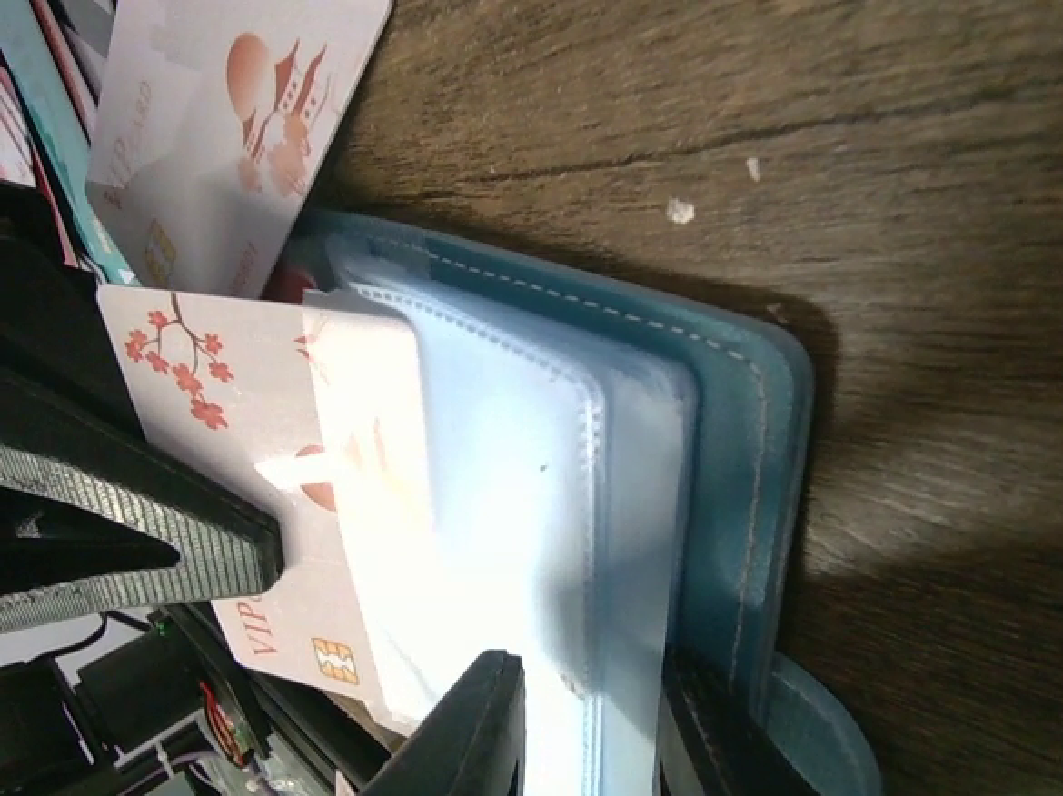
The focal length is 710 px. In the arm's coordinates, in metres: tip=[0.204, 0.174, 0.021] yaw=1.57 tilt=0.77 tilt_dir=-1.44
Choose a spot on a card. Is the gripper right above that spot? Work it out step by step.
Card: pixel (224, 91)
Spot straight below the gripper: (589, 691)
Gap right in the picture ~ -0.080 m
Gap up in the picture ~ 0.069 m
Picture right, in the arm's axes = (cos(yaw), sin(yaw)) = (cos(1.57), sin(1.57)) = (0.001, 1.000)
Picture up, in the arm's axes = (-sin(yaw), cos(yaw)) = (-1.000, 0.001)
Move = gap right * picture right + gap up * picture up = -0.080 * (0.001, 1.000) + 0.069 * (-1.000, 0.001) = (-0.069, -0.080) m
New position = tip + move = (0.204, 0.174) + (-0.069, -0.080) = (0.135, 0.094) m
Length of the move = sqrt((-0.069)**2 + (-0.080)**2) = 0.106 m
Lined up (within 0.02 m)? 0.106 >= 0.02, so no
